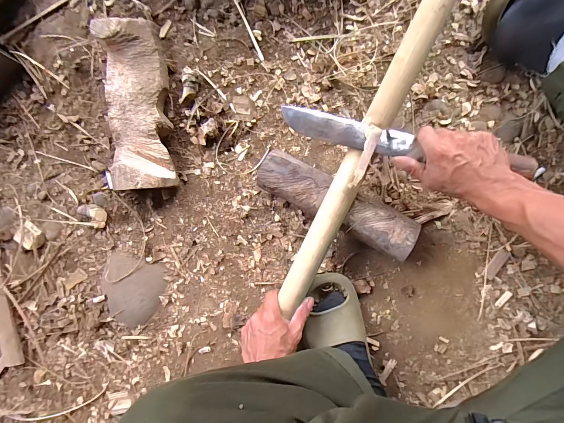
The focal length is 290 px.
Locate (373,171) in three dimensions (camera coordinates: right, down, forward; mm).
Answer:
(156, -67, 493)

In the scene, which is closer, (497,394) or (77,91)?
(497,394)

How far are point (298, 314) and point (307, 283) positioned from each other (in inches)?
1.96

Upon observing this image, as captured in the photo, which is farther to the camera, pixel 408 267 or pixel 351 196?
pixel 408 267

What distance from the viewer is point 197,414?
0.186 m

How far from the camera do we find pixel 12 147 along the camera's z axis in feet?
1.885

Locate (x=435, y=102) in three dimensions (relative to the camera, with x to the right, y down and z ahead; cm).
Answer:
(25.5, -18.1, 48.4)

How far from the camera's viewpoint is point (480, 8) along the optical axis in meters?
0.472

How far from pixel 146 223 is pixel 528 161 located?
0.620m

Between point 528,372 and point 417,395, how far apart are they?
22.2 centimetres

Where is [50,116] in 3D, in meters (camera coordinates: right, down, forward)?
(-0.456, -0.187, 0.566)

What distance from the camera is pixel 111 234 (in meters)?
0.554

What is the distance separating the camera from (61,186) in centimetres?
56.9

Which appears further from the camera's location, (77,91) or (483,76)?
(77,91)

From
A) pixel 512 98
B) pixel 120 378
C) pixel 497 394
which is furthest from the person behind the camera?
pixel 120 378

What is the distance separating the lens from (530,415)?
0.993ft

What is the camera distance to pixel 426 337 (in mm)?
503

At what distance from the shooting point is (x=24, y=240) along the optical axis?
1.803 ft

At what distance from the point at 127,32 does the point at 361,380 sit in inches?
26.11

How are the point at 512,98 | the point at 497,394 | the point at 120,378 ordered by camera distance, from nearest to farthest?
the point at 497,394 → the point at 512,98 → the point at 120,378

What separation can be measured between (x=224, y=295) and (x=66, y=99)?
488mm

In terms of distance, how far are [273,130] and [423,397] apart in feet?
1.775

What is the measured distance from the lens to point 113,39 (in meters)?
0.484
